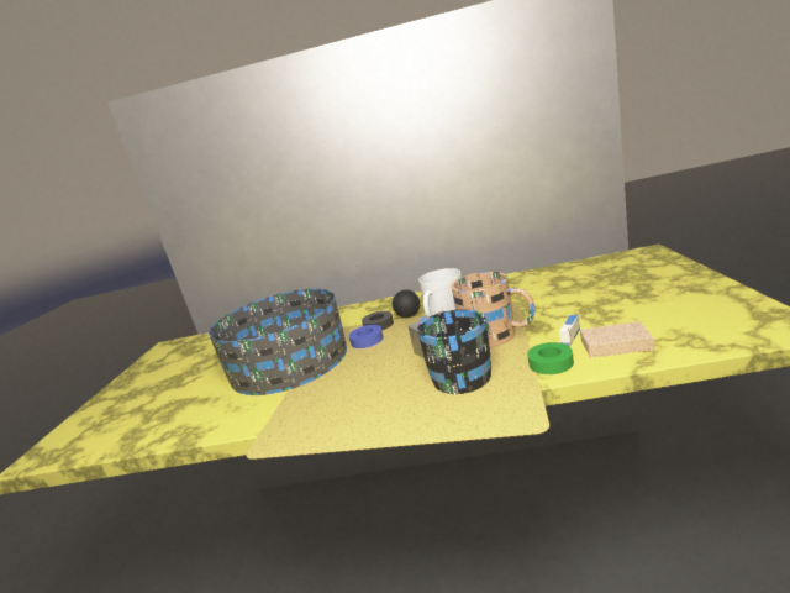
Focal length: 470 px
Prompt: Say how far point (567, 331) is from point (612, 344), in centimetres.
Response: roughly 7 cm

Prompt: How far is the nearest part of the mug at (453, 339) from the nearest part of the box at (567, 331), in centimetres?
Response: roughly 12 cm

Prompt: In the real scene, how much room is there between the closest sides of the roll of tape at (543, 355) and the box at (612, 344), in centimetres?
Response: roughly 2 cm

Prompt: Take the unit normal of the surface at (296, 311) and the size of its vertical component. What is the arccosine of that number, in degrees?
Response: roughly 88°

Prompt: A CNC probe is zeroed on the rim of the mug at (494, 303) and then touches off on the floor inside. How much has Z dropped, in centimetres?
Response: roughly 10 cm

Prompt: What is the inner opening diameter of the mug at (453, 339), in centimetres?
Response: roughly 9 cm

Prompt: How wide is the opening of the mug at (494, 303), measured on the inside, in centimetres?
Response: roughly 9 cm

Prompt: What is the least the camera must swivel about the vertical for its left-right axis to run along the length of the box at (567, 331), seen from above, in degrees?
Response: roughly 56°

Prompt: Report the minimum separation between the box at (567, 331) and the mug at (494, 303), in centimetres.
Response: roughly 5 cm

